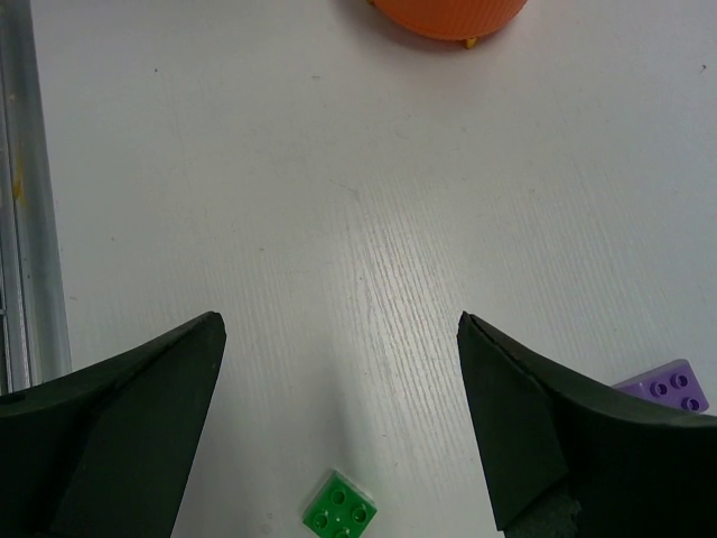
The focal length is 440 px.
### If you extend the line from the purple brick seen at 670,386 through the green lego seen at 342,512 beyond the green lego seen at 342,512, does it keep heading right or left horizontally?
left

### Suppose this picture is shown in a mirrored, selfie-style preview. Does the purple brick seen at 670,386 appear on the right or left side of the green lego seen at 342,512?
left

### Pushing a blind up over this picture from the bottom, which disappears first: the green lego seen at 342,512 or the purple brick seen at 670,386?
the green lego

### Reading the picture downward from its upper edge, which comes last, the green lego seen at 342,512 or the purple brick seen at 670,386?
the green lego

